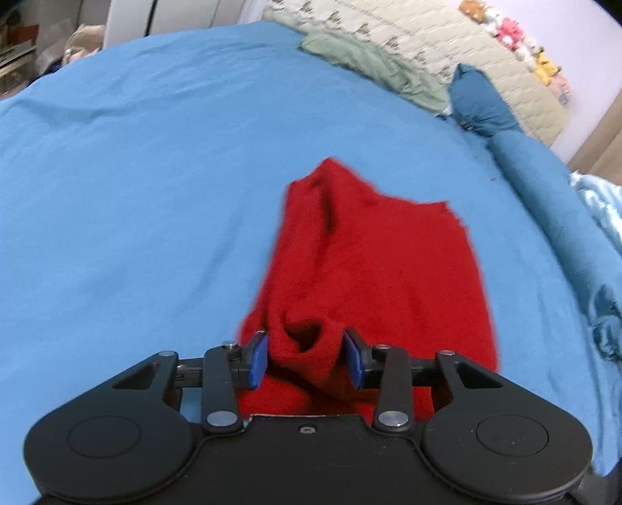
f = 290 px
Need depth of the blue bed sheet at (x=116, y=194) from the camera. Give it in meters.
Depth: 0.201 meters.
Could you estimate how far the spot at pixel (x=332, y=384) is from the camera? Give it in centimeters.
Somewhere near 14.2 centimeters.
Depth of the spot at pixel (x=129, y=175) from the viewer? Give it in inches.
The spot at pixel (x=129, y=175) sits about 8.6 inches away.
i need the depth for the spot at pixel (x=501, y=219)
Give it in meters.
Around 0.543 meters.
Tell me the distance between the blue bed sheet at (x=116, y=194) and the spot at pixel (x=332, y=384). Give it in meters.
That's roughly 0.220 meters.
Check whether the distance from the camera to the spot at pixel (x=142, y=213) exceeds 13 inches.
no
